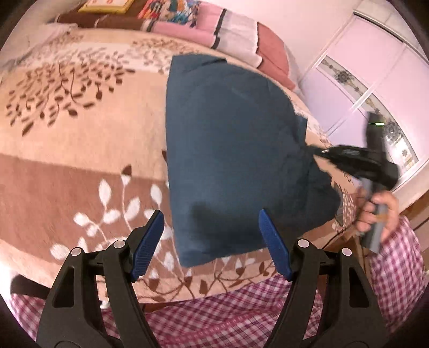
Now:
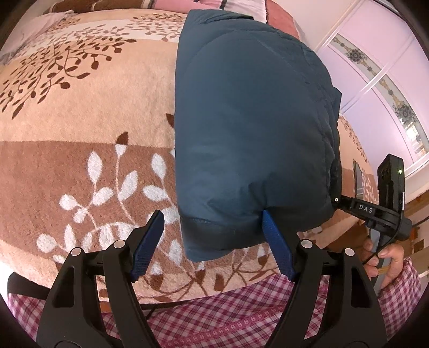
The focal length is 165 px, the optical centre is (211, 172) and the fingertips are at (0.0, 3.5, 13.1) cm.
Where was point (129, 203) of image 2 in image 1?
[133, 223]
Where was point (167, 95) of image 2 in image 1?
[163, 132]
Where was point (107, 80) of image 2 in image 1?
[111, 114]
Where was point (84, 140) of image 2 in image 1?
[95, 169]
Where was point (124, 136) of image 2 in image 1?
[128, 168]
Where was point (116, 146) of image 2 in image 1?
[122, 177]
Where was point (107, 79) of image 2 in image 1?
[111, 112]
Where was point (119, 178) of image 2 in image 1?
[125, 203]
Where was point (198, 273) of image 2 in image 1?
[186, 278]
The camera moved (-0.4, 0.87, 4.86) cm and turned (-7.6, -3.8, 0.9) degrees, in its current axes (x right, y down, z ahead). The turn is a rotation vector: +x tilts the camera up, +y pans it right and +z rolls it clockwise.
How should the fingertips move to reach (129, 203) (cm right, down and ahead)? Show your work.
In image 1: (133, 223)
Lens distortion: too large to triangulate
Estimated depth ≈ 13.8 cm
Right of the camera ≈ -7.7 cm
Down from the camera ≈ 2.9 cm
Offset = (right, down, depth) - fingertips = (-7.7, 2.9, 13.8) - (0.0, 3.5, 13.1) = (-7.7, -0.6, 0.7) cm
Between the fingers? no
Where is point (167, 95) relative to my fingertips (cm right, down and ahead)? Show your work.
In image 1: (163, 132)
Lens distortion: too large to triangulate
Estimated depth ≈ 20.9 cm
Right of the camera ≈ -6.2 cm
Down from the camera ≈ -10.9 cm
Offset = (right, down, depth) - fingertips = (-6.2, -10.9, 20.9) - (0.0, 3.5, 13.1) = (-6.2, -14.4, 7.8) cm
Between the fingers? no
